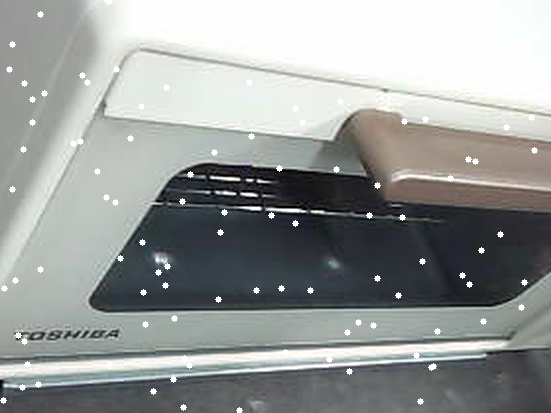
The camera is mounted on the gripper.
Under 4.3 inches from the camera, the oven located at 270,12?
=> no
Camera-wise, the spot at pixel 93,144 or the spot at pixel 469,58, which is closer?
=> the spot at pixel 93,144
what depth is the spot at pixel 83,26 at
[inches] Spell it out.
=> nine inches
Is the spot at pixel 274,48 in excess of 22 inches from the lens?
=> no
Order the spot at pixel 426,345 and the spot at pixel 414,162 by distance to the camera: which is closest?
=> the spot at pixel 414,162
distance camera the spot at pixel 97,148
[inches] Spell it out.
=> nine inches
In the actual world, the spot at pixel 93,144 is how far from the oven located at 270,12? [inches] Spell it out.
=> two inches
